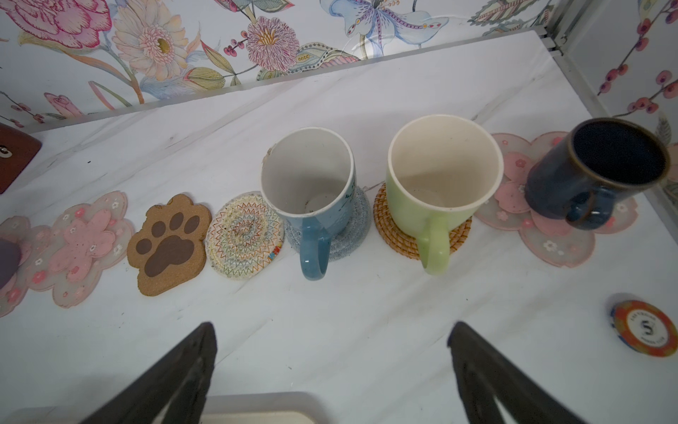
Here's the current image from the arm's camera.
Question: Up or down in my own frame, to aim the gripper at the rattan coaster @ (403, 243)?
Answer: down

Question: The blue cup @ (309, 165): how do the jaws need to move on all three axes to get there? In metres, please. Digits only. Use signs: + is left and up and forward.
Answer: (0.019, 0.006, 0.177)

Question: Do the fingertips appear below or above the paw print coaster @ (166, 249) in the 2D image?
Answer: below

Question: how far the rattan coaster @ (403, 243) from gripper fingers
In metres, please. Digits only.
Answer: 0.190

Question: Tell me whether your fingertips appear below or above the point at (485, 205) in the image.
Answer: below

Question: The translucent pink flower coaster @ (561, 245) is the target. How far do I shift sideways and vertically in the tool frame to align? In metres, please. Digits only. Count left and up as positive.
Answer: (-0.237, -0.059)

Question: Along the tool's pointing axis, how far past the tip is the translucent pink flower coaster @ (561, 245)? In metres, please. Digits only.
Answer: 0.131

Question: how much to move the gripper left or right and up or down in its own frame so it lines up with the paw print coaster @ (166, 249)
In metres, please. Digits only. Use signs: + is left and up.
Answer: (0.211, -0.106)

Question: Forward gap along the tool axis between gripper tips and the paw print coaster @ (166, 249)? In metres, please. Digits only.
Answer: 0.191

